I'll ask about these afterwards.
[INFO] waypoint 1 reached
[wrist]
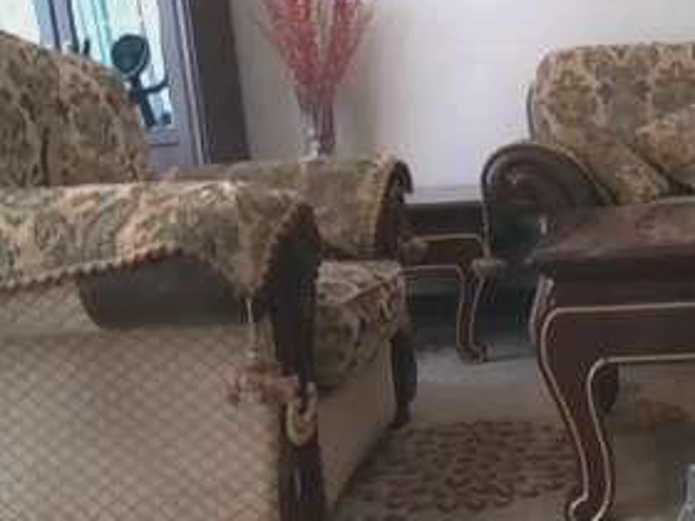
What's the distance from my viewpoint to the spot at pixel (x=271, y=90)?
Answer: Approximately 3.87 meters.
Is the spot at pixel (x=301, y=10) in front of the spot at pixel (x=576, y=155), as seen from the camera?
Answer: no
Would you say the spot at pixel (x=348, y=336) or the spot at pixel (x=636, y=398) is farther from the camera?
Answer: The spot at pixel (x=636, y=398) is more distant.
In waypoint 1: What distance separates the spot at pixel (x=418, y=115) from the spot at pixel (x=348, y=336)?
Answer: About 2.06 meters, straight-line.
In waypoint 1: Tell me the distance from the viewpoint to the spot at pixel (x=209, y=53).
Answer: I'd estimate 3.64 meters.
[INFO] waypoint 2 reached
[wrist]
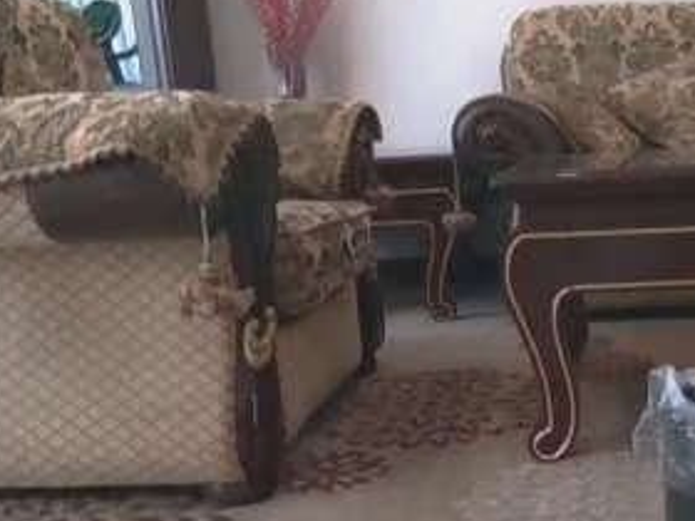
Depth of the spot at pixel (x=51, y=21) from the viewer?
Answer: 2.34 meters from the camera.
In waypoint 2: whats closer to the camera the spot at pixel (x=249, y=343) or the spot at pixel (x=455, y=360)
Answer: That's the spot at pixel (x=249, y=343).
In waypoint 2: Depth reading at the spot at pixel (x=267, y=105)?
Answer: Looks like 2.41 meters.
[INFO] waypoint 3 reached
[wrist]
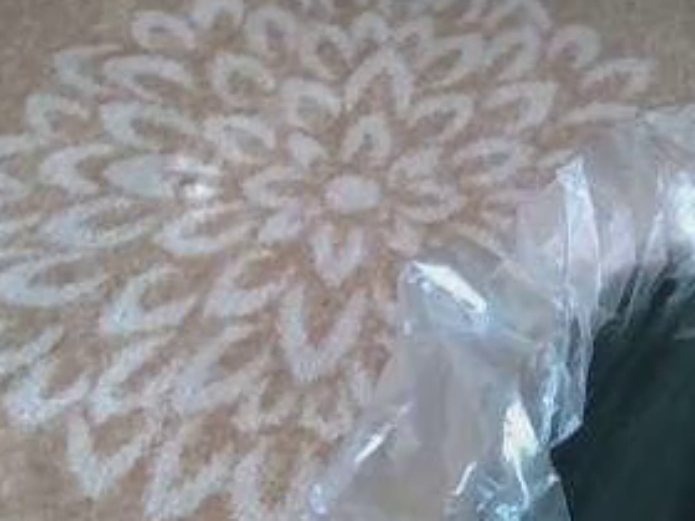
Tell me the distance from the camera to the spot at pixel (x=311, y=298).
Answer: That's 0.53 meters.
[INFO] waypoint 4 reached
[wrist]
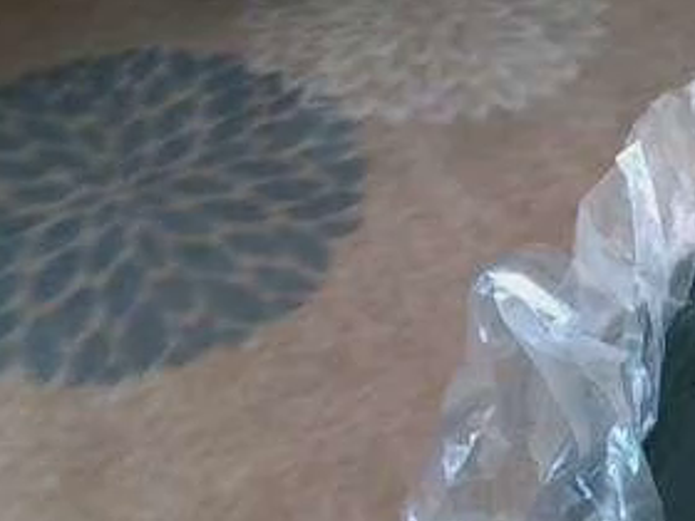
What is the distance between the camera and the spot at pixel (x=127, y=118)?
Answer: Depth: 0.85 meters.
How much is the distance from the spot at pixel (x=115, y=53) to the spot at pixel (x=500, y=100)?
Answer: Roughly 0.34 meters.
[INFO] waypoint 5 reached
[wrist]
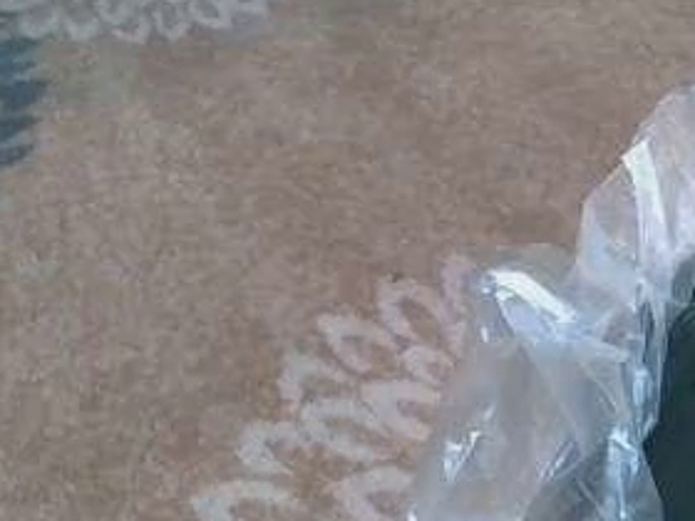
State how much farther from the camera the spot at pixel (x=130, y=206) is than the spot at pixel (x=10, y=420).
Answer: Roughly 0.11 meters farther from the camera.
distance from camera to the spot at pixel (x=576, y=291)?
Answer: The spot at pixel (x=576, y=291) sits about 0.17 meters away.
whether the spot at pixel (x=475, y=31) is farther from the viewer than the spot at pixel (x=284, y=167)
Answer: yes
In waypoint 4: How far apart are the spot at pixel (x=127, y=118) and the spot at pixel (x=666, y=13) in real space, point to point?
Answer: Close to 0.50 meters.
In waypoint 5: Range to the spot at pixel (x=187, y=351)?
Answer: Estimated at 0.60 meters.
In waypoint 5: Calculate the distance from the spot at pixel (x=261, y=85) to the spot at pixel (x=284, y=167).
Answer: Estimated: 0.09 meters.
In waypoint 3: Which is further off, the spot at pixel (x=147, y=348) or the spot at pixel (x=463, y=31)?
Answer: The spot at pixel (x=463, y=31), by depth.
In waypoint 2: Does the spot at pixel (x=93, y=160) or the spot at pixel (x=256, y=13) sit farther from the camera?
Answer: The spot at pixel (x=256, y=13) is further away.
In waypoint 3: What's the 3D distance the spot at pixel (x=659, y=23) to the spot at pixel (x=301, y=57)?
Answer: I get 0.25 meters.
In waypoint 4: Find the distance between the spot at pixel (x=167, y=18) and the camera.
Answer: Somewhere near 0.95 meters.
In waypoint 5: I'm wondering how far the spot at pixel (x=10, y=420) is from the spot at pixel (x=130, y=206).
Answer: Best guess: 0.17 meters.
